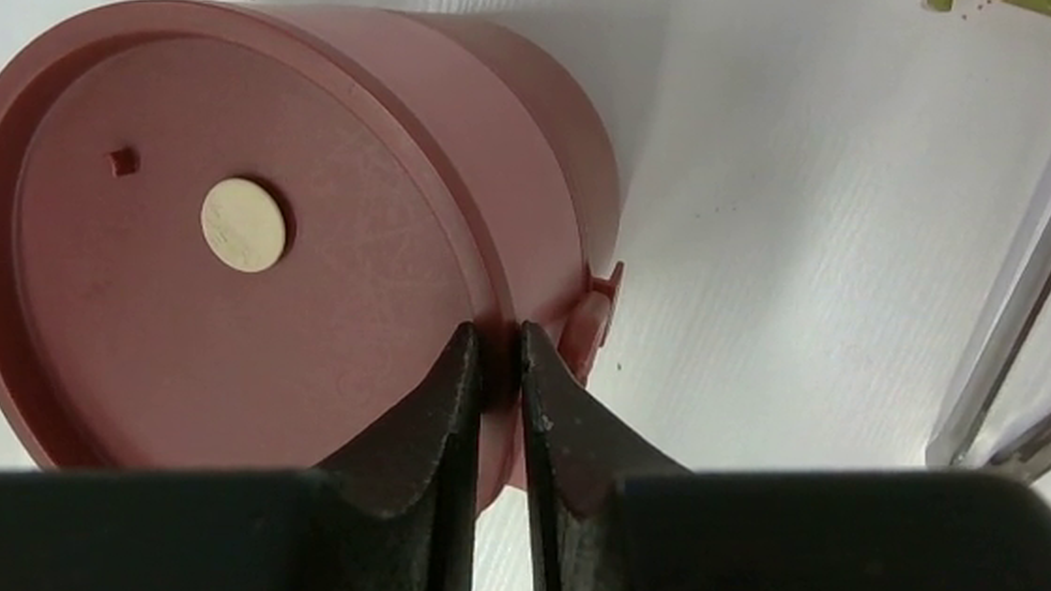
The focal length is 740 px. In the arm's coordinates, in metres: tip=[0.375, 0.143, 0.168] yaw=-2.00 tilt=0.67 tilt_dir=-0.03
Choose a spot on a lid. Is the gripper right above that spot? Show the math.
Lid: at (216, 259)
Spot straight below the gripper: (497, 344)
Offset right in the image ≈ -0.066 m
Offset up in the image ≈ 0.013 m
Image right, in the arm's axes = (cos(yaw), sin(yaw)) = (cos(-2.00), sin(-2.00)) = (-0.416, -0.909)
Image up, in the arm's axes = (-sin(yaw), cos(yaw)) = (0.909, -0.416)
Move = offset right * image right + offset up * image up = -0.066 * (-0.416, -0.909) + 0.013 * (0.909, -0.416) = (0.039, 0.055) m
New position = tip + move = (0.375, 0.143) + (0.039, 0.055) = (0.414, 0.198) m
Distance to move = sqrt(0.039^2 + 0.055^2) = 0.067 m
Lined up (within 0.02 m)? 0.067 >= 0.02, so no
